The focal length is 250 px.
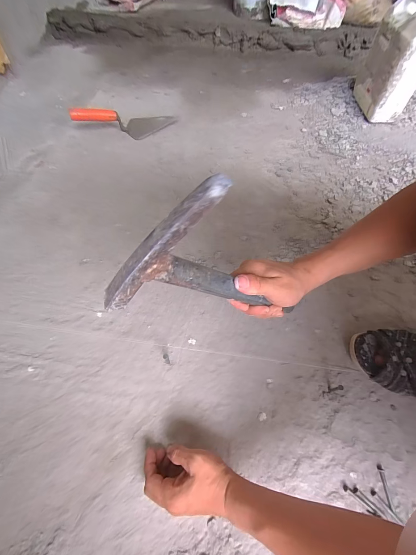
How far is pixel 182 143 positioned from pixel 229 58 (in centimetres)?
66.9

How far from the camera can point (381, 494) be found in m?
0.352

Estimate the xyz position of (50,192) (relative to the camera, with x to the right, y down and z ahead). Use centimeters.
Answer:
(-41.8, -22.4, 67.2)

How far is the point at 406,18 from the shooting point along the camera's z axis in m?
0.687

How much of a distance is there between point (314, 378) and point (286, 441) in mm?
110

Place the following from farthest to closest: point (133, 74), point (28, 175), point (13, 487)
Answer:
point (133, 74) > point (28, 175) > point (13, 487)

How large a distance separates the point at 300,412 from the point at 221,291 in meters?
0.287

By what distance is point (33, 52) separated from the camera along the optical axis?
1.073 m

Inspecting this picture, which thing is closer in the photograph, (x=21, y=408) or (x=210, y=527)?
(x=210, y=527)

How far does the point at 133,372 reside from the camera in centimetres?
44.6

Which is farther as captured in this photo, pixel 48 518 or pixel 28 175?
pixel 28 175

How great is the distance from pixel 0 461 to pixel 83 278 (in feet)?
1.058

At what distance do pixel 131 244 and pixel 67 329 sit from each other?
8.92 inches

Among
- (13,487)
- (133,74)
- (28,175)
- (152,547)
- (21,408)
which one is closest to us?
(152,547)

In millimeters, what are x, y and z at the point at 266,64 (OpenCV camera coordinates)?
(258, -927, 1101)

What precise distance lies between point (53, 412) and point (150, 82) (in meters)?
1.104

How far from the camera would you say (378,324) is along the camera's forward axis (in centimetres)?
48.9

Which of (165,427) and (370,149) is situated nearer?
(165,427)

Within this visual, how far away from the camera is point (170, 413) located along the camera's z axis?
1.352 feet

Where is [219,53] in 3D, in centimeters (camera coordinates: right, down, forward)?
(5.0, -99.4, 112.6)

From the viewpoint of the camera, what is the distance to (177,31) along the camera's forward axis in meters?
1.122

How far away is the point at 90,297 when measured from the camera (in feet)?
1.720

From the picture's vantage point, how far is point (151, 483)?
0.327m
